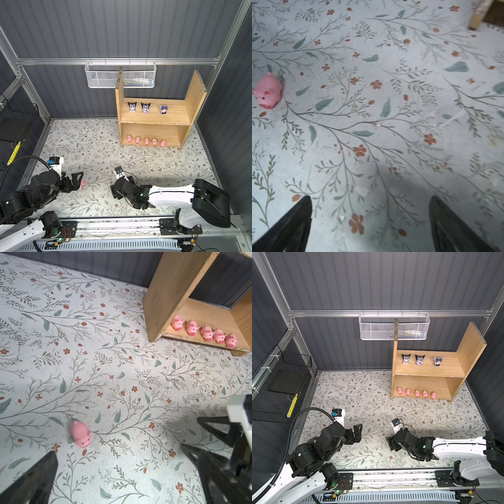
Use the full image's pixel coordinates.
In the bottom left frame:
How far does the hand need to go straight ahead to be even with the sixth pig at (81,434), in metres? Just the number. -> 0.136
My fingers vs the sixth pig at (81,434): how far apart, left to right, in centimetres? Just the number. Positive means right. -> -8.5
